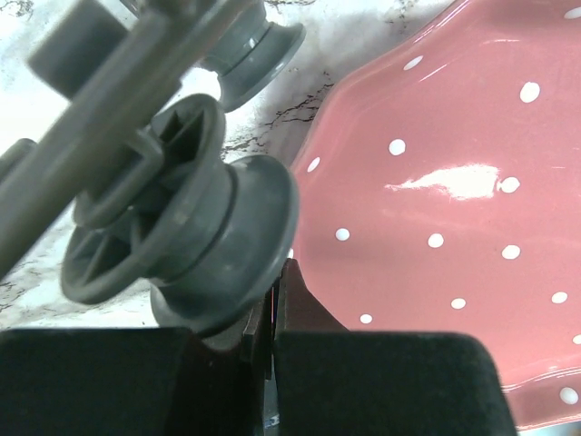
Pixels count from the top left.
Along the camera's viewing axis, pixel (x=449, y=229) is 15 cm out.
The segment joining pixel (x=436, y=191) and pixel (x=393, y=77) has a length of 5 cm.
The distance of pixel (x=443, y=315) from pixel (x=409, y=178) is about 8 cm.
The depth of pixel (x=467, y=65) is 12 cm.
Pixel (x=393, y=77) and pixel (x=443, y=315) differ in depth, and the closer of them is pixel (x=393, y=77).
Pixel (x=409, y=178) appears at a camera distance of 14 cm.
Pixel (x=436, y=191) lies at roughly 15 cm from the camera.
